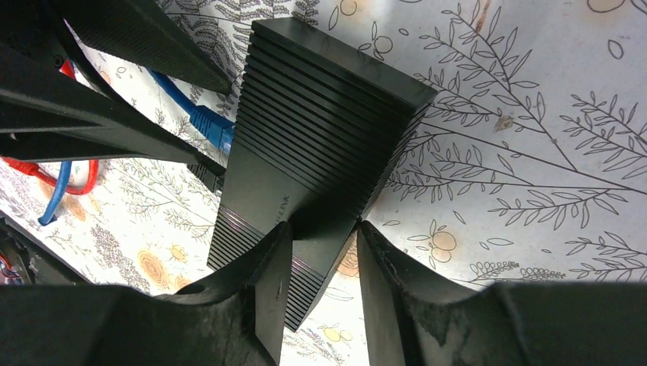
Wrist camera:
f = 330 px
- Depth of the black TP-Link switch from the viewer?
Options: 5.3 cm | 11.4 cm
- 11.4 cm
